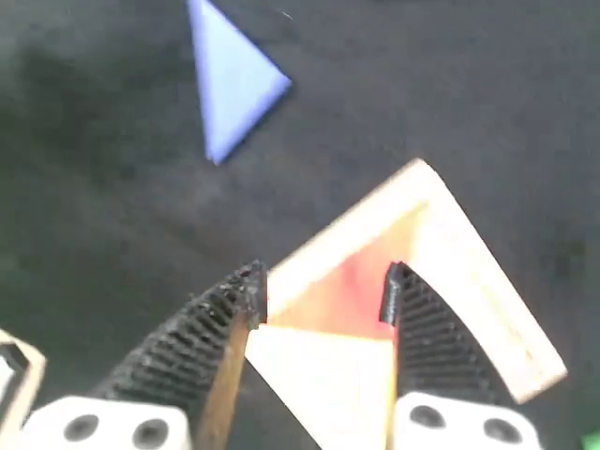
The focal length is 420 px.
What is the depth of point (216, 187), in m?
0.20
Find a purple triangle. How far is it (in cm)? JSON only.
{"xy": [230, 79], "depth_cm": 18.7}
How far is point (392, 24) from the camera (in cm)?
18.8
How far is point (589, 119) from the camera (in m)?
0.20
